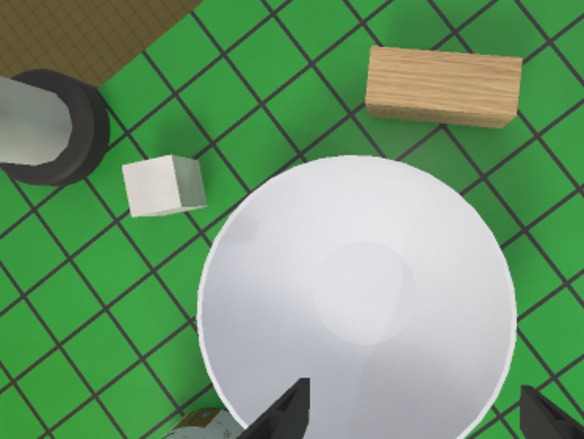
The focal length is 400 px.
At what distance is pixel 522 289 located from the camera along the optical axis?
0.273 meters

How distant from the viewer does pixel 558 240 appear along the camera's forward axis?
0.864ft

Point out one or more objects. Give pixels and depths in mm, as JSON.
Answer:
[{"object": "block", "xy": [443, 87], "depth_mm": 246}, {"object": "bowl", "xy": [359, 312], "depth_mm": 307}, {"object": "cube", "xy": [163, 185], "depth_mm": 312}]

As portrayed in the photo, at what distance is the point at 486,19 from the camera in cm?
27.4

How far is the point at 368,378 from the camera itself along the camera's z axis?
297mm

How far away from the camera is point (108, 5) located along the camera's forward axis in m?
1.097

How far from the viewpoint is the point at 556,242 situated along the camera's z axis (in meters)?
0.264
